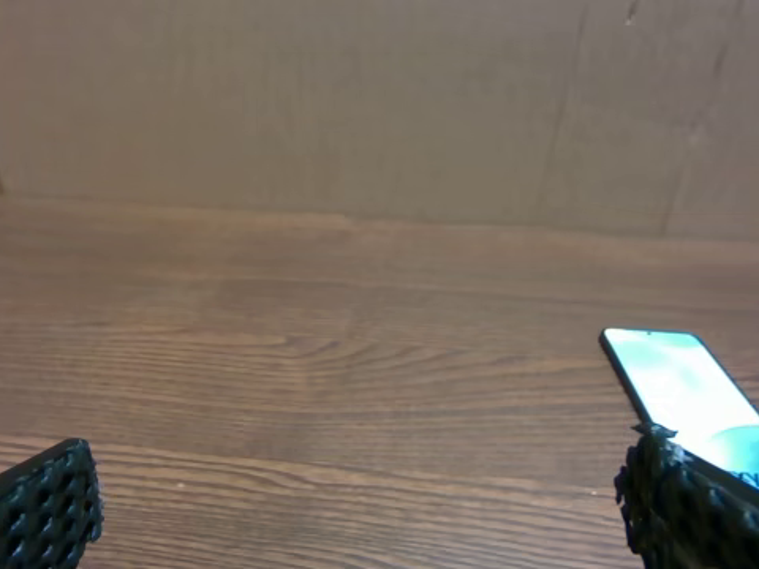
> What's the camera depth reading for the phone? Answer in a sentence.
The camera is separated from the phone by 34.8 cm.
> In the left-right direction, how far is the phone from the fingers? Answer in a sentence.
Centering the tool tip on the phone calls for a sideways translation of 23.3 cm to the right.
